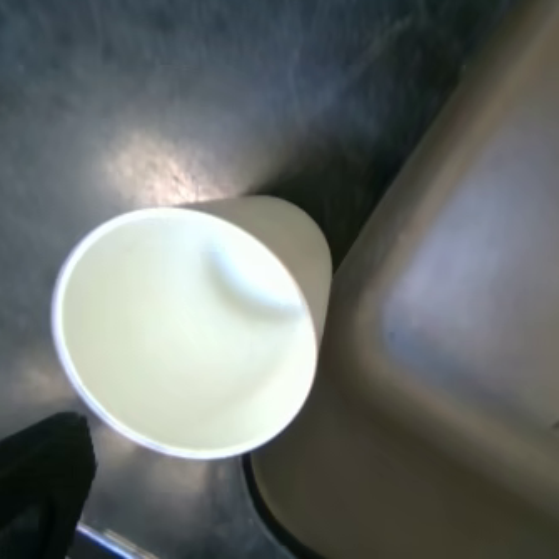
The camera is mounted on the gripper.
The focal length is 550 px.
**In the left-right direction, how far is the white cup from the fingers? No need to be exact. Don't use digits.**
left by seven centimetres

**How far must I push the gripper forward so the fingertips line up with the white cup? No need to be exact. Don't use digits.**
eleven centimetres

